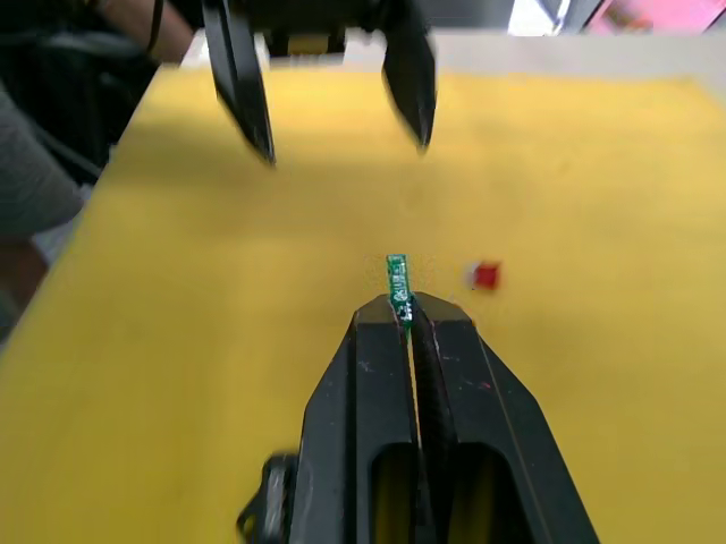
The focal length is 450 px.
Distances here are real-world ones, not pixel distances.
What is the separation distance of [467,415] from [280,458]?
12.5 cm

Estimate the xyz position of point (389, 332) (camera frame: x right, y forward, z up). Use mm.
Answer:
(4, 73, -10)

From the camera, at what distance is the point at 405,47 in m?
0.187

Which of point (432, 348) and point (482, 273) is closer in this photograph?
point (432, 348)

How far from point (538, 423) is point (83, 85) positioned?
3.375ft

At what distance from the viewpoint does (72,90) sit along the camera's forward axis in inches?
33.08

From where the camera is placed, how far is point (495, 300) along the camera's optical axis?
249mm

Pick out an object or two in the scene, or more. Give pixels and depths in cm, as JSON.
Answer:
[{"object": "green fuse", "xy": [397, 275], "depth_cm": 10.5}]

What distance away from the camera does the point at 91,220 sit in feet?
0.944

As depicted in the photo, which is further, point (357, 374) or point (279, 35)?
point (279, 35)

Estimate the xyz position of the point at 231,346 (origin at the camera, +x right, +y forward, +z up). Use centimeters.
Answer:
(-6.5, 22.1, -3.8)

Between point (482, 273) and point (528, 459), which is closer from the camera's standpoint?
point (528, 459)

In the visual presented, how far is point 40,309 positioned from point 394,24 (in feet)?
0.769

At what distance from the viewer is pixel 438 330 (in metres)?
0.074

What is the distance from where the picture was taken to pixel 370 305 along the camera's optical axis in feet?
0.284

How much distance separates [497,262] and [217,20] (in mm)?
193

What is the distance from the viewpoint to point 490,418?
0.061m

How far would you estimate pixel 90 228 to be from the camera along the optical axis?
28.3 cm
